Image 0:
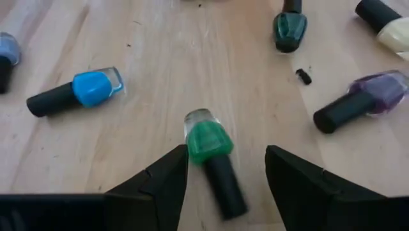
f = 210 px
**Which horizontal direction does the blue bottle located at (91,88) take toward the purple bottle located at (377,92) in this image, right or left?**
Right

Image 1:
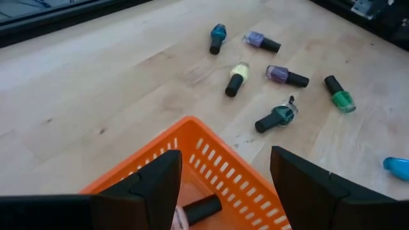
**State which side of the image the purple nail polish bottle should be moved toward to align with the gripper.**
Left

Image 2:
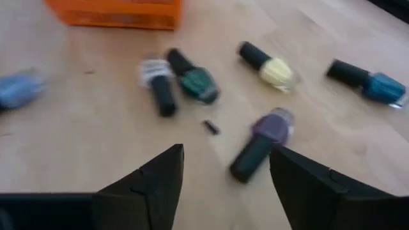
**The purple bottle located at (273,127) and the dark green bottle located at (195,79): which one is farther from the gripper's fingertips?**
The dark green bottle

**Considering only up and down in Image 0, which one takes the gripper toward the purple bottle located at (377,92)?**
Up

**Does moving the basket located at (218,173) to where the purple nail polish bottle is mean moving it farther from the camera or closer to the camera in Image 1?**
Farther

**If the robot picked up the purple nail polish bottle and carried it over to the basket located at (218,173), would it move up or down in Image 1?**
Down

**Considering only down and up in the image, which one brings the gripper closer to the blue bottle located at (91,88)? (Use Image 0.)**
Up

